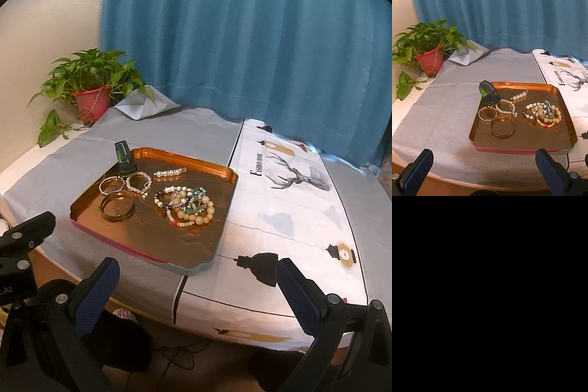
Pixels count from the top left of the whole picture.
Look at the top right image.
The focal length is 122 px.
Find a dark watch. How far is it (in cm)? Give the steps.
Position in the image: (489, 93)
Edge pixels: (482, 81), (495, 105)
Apparent size = √((495 - 482)² + (105 - 81)²) = 27 px
Real size ≈ 7.6 cm
Distance from the camera = focal length × real size / apparent size = 122 × 7.6 / 27 = 34.3 cm
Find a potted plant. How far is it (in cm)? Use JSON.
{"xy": [430, 59], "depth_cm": 49.7}
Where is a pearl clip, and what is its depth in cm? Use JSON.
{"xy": [520, 95], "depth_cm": 36.6}
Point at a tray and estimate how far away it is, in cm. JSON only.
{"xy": [525, 144], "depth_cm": 25.5}
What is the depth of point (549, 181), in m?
0.073
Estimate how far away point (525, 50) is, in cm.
62.6
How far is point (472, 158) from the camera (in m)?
0.250
